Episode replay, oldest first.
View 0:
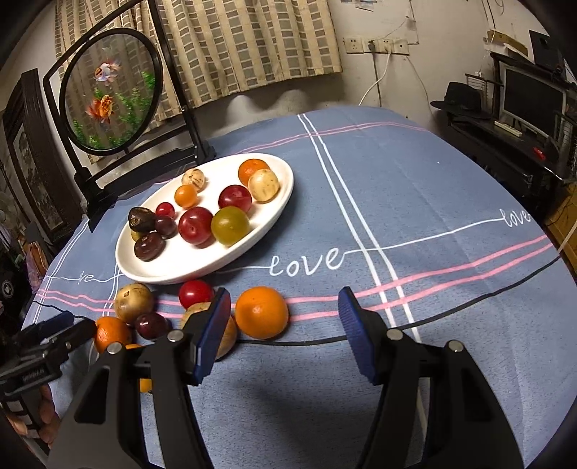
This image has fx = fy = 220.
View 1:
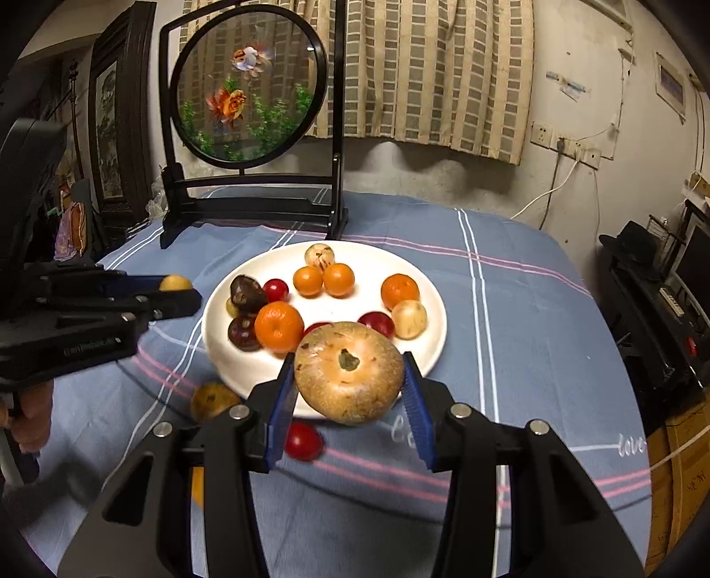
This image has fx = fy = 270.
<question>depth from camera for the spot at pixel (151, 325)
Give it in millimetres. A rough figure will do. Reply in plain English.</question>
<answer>The spot at pixel (151, 325) is at a depth of 277 millimeters.</answer>
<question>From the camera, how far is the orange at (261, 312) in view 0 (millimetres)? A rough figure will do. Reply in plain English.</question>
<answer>The orange at (261, 312) in view 0 sits 137 millimeters from the camera.</answer>
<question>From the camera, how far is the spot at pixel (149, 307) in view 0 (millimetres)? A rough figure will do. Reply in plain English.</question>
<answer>Seen from the camera, the spot at pixel (149, 307) in view 0 lies at a depth of 179 millimeters.</answer>
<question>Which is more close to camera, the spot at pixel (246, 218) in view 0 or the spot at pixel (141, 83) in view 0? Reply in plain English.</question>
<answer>When the spot at pixel (246, 218) in view 0 and the spot at pixel (141, 83) in view 0 are compared by distance to the camera, the closer is the spot at pixel (246, 218) in view 0.</answer>
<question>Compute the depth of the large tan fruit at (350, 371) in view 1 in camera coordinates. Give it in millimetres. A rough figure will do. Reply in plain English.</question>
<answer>The z-distance from the camera to the large tan fruit at (350, 371) in view 1 is 100 millimeters.</answer>
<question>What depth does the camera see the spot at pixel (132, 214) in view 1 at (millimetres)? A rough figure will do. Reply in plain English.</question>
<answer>Relative to the camera, the spot at pixel (132, 214) in view 1 sits at a depth of 1130 millimeters.</answer>
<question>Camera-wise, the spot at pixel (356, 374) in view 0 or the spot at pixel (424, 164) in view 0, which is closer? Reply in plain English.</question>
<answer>Comparing the spot at pixel (356, 374) in view 0 and the spot at pixel (424, 164) in view 0, the smaller distance from the camera belongs to the spot at pixel (356, 374) in view 0.</answer>
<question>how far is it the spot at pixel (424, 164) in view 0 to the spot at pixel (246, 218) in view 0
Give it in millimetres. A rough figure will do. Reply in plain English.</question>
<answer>The distance separating the spot at pixel (424, 164) in view 0 and the spot at pixel (246, 218) in view 0 is roughly 240 millimeters.</answer>
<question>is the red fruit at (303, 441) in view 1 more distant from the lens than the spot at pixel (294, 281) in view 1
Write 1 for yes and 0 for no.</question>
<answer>0</answer>
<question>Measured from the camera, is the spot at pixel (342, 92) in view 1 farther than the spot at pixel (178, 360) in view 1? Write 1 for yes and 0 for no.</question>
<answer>1</answer>
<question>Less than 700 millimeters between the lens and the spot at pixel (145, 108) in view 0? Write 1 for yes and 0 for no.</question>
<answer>1</answer>
